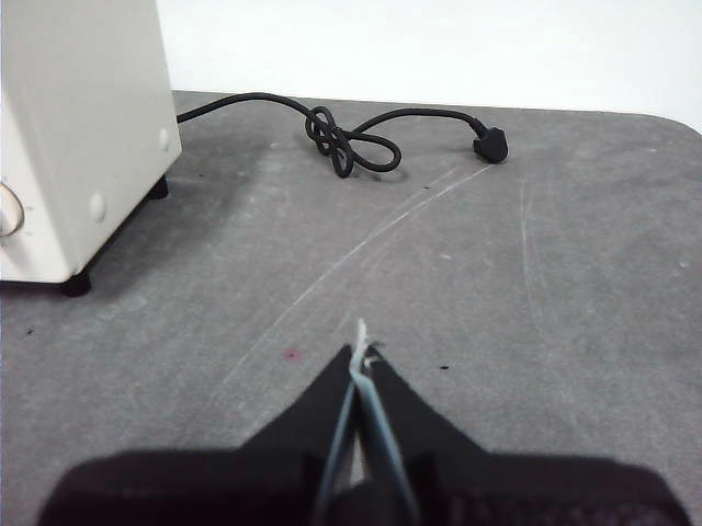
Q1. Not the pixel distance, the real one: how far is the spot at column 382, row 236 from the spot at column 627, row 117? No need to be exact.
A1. 491 mm

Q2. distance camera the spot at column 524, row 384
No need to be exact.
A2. 277 mm

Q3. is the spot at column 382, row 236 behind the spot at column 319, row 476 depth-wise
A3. Yes

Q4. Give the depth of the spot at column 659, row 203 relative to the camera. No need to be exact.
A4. 475 mm

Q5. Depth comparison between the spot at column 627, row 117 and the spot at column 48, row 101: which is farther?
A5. The spot at column 627, row 117

